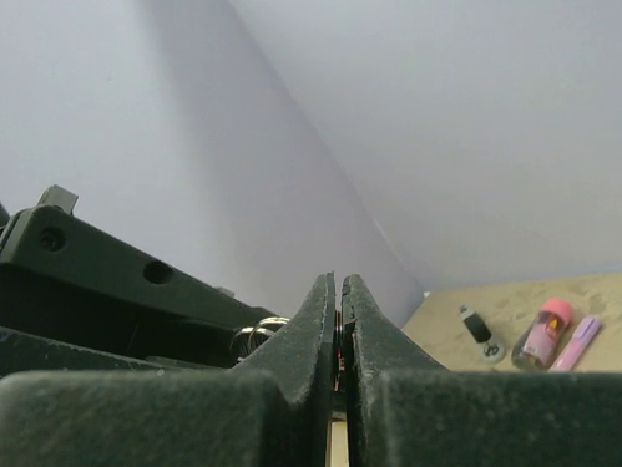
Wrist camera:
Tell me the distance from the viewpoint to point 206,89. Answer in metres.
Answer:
0.907 metres
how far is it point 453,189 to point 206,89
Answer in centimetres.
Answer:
48.4 centimetres
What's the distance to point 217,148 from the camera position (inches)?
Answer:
35.4 inches
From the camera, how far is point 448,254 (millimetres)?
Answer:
971 millimetres
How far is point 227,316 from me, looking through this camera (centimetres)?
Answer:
15.8 centimetres
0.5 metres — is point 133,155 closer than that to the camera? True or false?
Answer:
false
